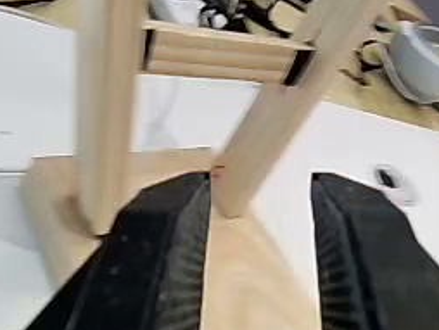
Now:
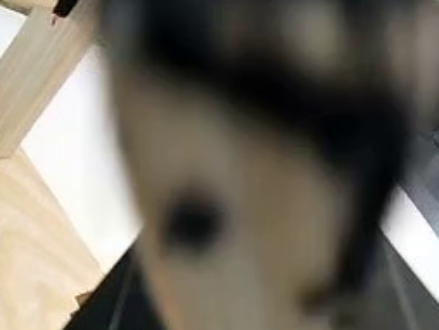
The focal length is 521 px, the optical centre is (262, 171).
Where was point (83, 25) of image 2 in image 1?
[305, 93]
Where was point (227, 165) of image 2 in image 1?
moved
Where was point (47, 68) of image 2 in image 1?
[274, 135]
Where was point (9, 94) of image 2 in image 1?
[242, 161]
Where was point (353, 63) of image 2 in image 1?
moved
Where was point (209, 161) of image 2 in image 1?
moved
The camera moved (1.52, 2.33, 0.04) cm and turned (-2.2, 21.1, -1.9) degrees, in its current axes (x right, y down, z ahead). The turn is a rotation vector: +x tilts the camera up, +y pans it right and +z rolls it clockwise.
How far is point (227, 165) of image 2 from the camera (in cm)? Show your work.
Same point in image 1: it moved, so can't triangulate
Estimated depth ≈ 4.8 cm
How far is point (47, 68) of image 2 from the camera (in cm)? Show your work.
Same point in image 1: (274, 135)
Lens distortion: small
Without the rotation = (274, 135) rotated by (2.2, -21.1, 1.9) degrees = (76, 109)
Disparity in y = 109 − 68 = 41 px
Pixels from centre = 109 − 171 = -62 px
Depth = (focal length × move down − pixels from centre × move ahead) ÷ disparity = (521 × 2.33 − (-62) × 0.04) ÷ 41 = (1213.93 − (-2.48)) ÷ 41 = 1216.41 ÷ 41 = 29.7 cm
